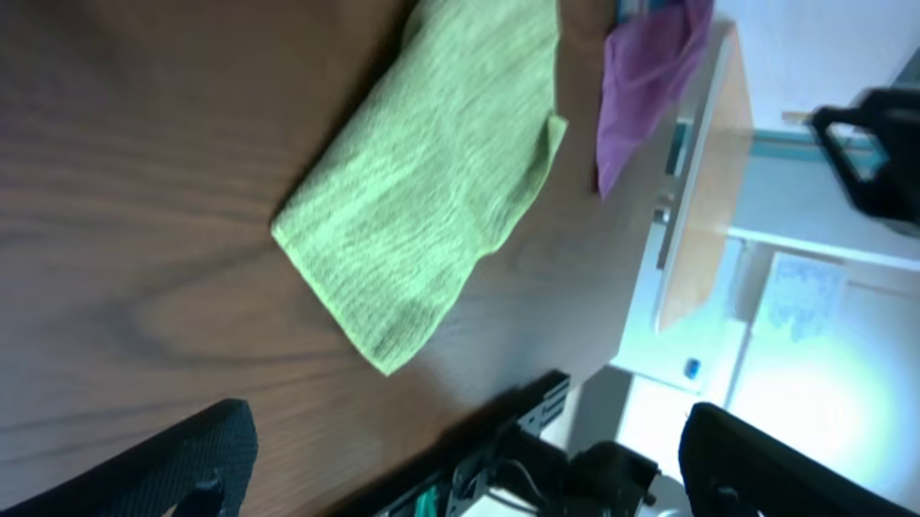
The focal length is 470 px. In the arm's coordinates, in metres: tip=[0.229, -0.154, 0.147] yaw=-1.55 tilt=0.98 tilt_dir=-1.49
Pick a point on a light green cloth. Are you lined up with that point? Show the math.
Light green cloth: pixel (410, 201)
Going straight down, the gripper lands at: (110, 251)
Gap right in the picture ≈ 0.164 m
Gap up in the picture ≈ -0.016 m, ignoring height (the point only appears above the landing spot because of the viewpoint)
Picture right, in the arm's axes = (cos(yaw), sin(yaw)) = (cos(-1.55), sin(-1.55)) = (0.021, -1.000)
Picture up, in the arm's axes = (-sin(yaw), cos(yaw)) = (1.000, 0.021)
Move = gap right × picture right + gap up × picture up = 0.164 × (0.021, -1.000) + (-0.016) × (1.000, 0.021) = (-0.013, -0.164) m
New position = tip + move = (0.229, -0.154) + (-0.013, -0.164) = (0.216, -0.318) m
Distance to move = √((-0.013)² + (-0.164)²) = 0.165 m
Lined up (within 0.02 m)? 0.165 ≥ 0.02, so no
